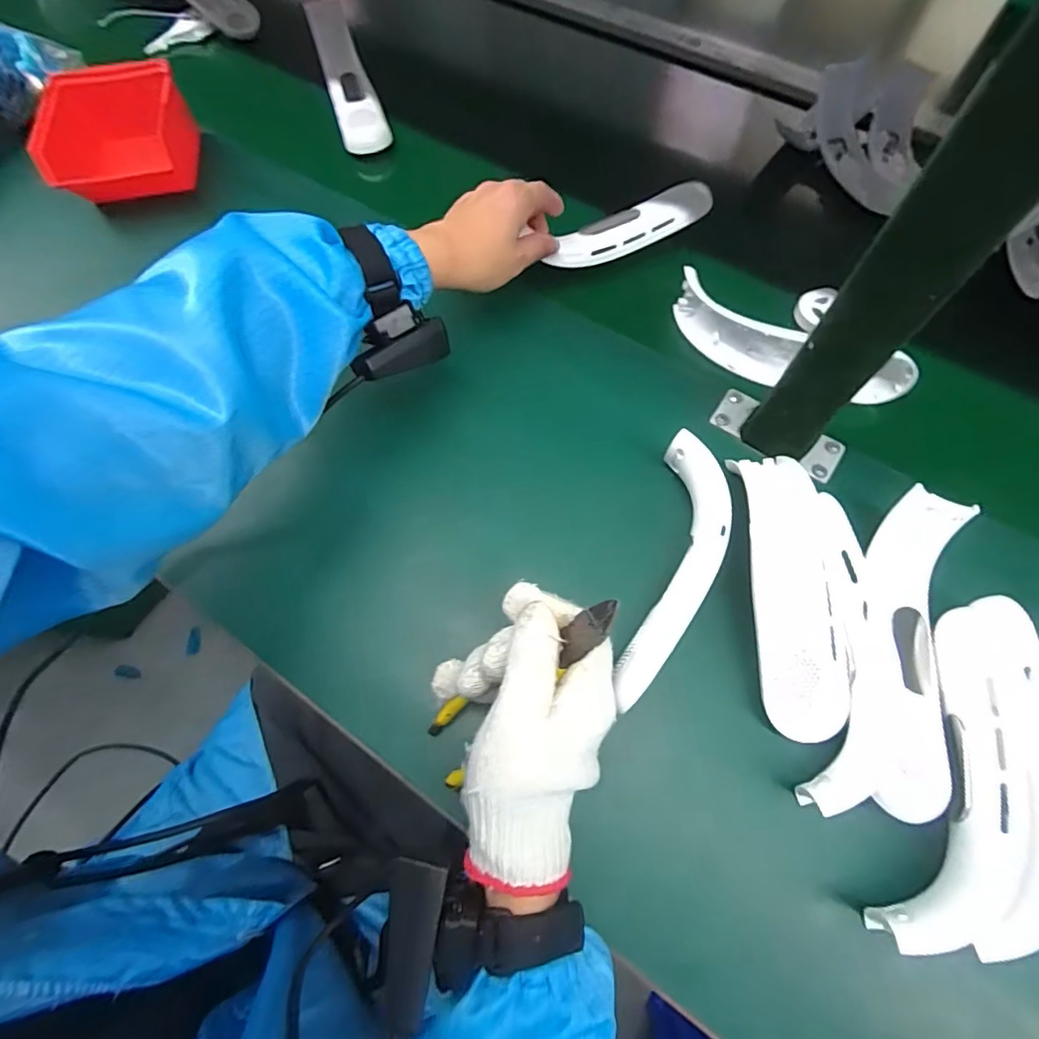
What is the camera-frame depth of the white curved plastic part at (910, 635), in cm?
33.5
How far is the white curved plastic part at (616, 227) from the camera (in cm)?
48.3
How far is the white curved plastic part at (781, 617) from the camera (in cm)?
36.0
